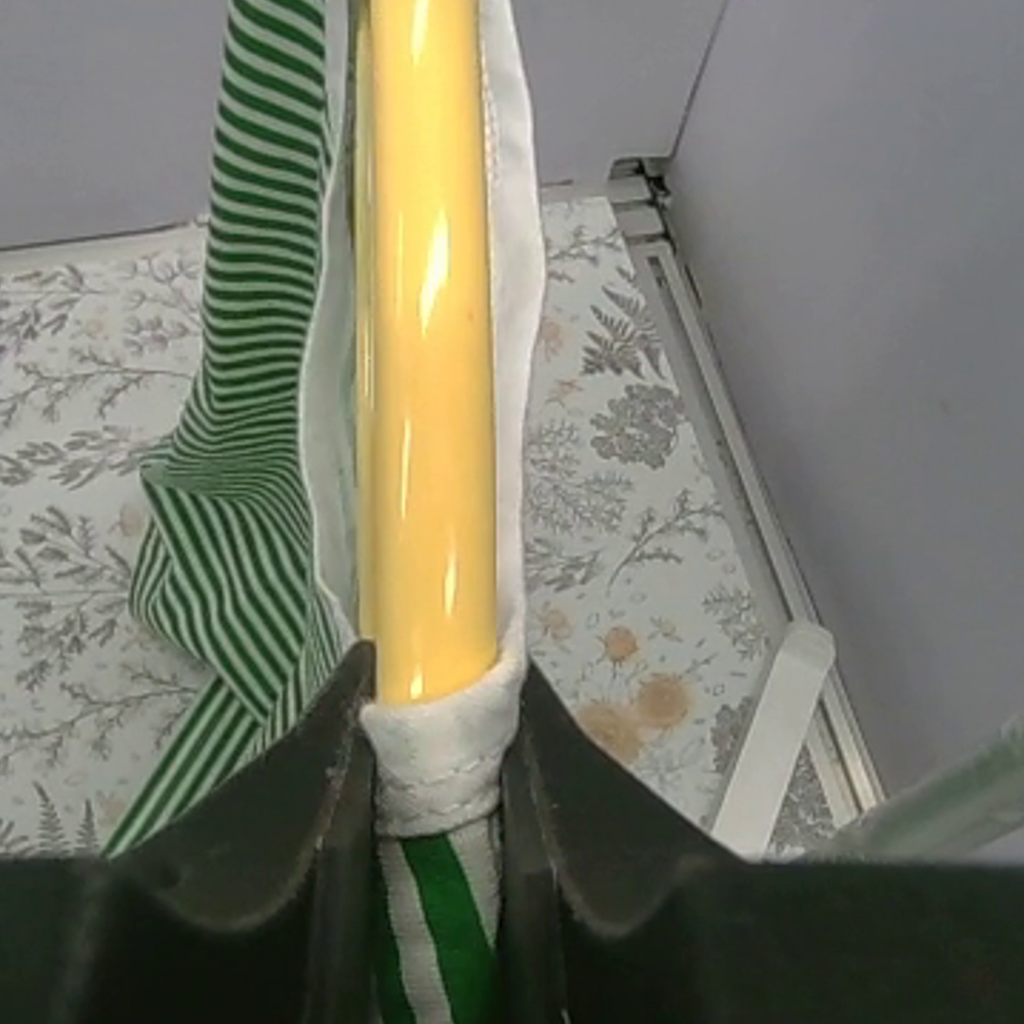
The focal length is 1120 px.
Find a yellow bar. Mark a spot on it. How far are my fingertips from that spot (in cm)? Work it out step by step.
Where the fingertips would meet: pixel (441, 667), depth: about 14.9 cm
Yellow bar: pixel (434, 360), depth: about 10.4 cm
Ahead = object depth - fingertip depth = 10.4 - 14.9 = -4.5 cm
Right of the fingertips: about 0.0 cm
Down from the fingertips: about -3.4 cm
Total distance = sqrt(ahead^2 + right^2 + down^2) = sqrt((-4.5)^2 + 0.0^2 + (-3.4)^2) = 5.6 cm
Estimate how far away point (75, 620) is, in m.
0.599
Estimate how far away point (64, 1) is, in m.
0.575
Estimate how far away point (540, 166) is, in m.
0.770
